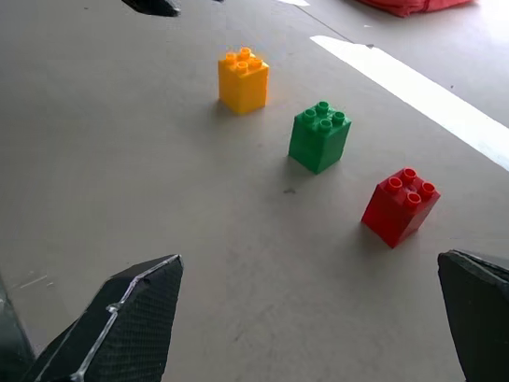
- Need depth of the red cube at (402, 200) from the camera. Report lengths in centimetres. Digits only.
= 22.3
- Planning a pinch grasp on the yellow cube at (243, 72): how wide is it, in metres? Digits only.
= 0.041
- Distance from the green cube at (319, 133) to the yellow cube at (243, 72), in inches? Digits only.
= 3.4
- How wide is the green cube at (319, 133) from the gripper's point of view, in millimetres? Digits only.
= 45
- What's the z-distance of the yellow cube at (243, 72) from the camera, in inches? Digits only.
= 11.5
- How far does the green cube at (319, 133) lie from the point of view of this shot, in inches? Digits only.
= 10.2
